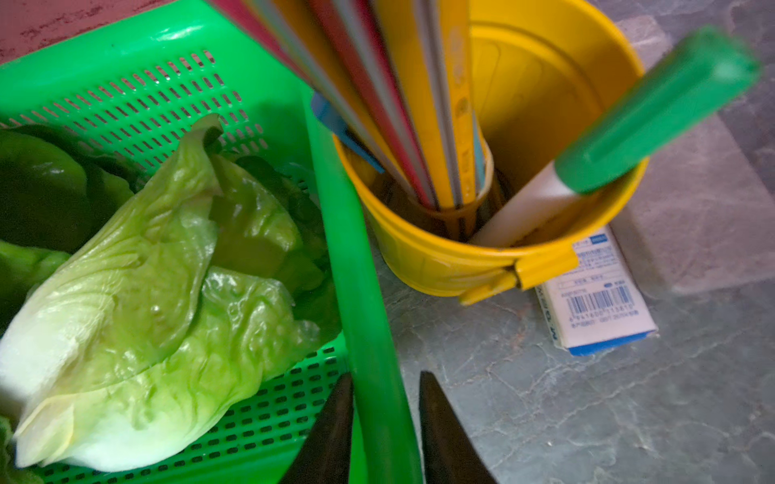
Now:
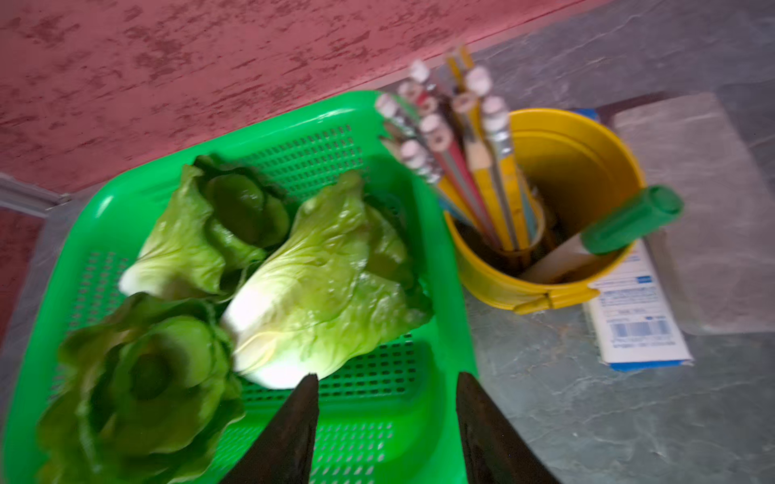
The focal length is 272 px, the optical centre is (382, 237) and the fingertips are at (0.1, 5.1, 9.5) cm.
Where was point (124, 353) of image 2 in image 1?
out of view
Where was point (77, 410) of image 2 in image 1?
out of view
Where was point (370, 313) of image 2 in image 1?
[237, 338]
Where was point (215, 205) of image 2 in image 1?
out of view
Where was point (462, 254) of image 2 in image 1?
[381, 221]
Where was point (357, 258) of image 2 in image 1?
[195, 246]
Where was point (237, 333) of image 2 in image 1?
[24, 400]
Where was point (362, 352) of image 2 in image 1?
[241, 397]
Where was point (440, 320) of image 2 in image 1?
[349, 331]
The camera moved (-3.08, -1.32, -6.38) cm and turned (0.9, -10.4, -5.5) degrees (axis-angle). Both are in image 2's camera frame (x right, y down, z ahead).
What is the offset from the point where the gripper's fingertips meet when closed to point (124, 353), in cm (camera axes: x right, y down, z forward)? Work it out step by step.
In image 1: out of view, so can't triangulate
Estimated depth ≈ 16.7 cm
Right of the camera ≈ -15.9 cm
Down from the camera ≈ 6.7 cm
From the fingertips = (right, down, depth) − fingertips = (-15.9, 6.7, 16.7) − (0.1, 5.1, 9.5) = (-16.0, 1.6, 7.2) cm
Between the fingers? no
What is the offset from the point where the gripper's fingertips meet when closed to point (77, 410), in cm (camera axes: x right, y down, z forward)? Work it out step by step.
In image 1: out of view, so can't triangulate
Estimated depth ≈ 14.8 cm
Right of the camera ≈ -16.6 cm
Down from the camera ≈ 8.8 cm
From the fingertips = (right, down, depth) − fingertips = (-16.6, 8.8, 14.8) − (0.1, 5.1, 9.5) = (-16.7, 3.7, 5.3) cm
Between the fingers? no
